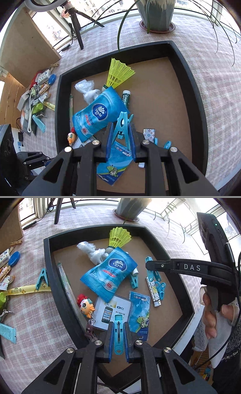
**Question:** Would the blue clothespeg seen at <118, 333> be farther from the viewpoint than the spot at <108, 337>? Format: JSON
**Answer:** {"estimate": true}

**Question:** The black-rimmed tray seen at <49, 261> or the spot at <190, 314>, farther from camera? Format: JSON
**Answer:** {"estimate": "spot at <190, 314>"}

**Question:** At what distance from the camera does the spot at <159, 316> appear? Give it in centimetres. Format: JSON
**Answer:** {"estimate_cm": 23.2}

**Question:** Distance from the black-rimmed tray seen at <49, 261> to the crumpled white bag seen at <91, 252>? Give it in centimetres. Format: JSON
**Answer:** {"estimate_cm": 8.7}

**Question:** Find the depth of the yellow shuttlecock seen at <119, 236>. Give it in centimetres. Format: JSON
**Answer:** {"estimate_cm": 18.7}

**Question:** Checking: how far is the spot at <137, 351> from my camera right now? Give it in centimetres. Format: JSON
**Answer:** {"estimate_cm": 7.3}

